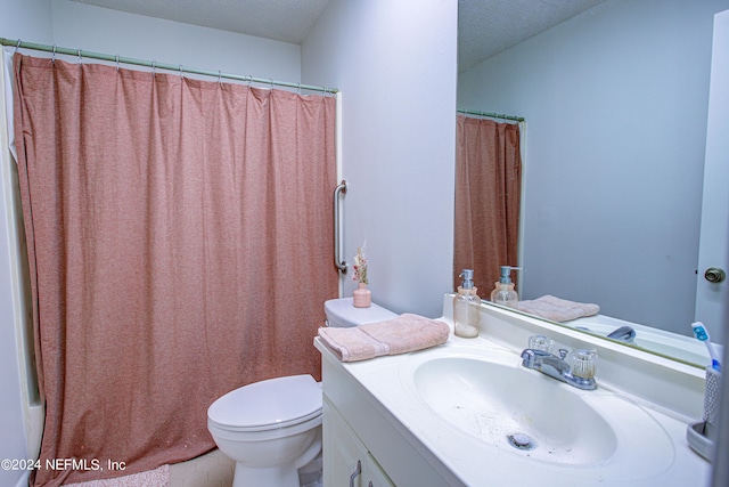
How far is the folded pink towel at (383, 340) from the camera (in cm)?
103.7
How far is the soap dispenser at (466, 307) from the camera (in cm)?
114.4
